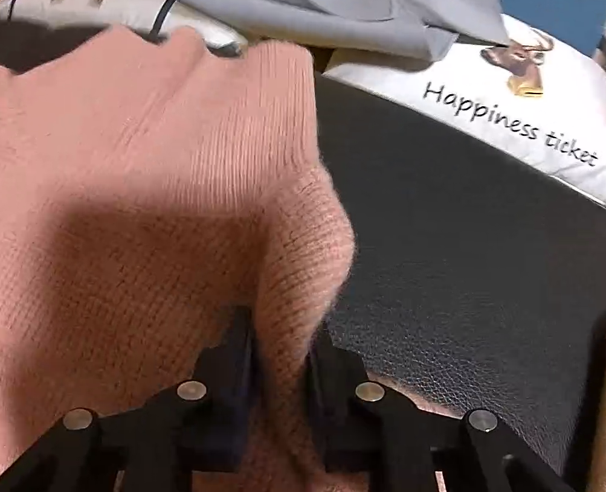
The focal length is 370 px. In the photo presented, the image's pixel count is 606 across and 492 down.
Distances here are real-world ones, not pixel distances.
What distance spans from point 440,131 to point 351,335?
0.131 metres

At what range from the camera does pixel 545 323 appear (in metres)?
0.154

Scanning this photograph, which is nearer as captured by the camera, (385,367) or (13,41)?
(385,367)

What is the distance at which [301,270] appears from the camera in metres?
0.101

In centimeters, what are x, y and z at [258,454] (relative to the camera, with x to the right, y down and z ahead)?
(-1.1, 6.0, 9.4)

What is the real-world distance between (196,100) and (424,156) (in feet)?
0.392

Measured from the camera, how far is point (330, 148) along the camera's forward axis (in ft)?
0.584

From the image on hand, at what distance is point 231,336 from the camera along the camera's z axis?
0.096 metres

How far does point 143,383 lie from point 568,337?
0.631 feet

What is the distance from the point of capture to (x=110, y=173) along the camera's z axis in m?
0.135

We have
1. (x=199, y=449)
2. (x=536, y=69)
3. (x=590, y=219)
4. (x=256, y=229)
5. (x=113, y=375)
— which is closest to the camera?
(x=199, y=449)

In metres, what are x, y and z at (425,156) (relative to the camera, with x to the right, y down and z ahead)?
(0.065, -0.046, 0.187)

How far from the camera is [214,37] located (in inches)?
15.75

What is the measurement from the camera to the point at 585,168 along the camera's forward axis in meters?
0.402

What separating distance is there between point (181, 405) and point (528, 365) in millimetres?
150

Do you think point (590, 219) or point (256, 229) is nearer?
point (256, 229)

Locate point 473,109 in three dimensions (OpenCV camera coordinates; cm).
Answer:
(21.2, -16.3, 40.1)

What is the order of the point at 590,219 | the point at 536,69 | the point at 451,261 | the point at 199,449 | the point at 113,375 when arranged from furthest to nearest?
the point at 536,69 → the point at 590,219 → the point at 451,261 → the point at 113,375 → the point at 199,449

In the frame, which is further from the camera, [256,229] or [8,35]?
[8,35]

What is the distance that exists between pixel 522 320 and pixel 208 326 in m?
0.140

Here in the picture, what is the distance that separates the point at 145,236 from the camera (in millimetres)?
126

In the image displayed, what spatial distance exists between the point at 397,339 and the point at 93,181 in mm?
138

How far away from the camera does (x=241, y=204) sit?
135 mm
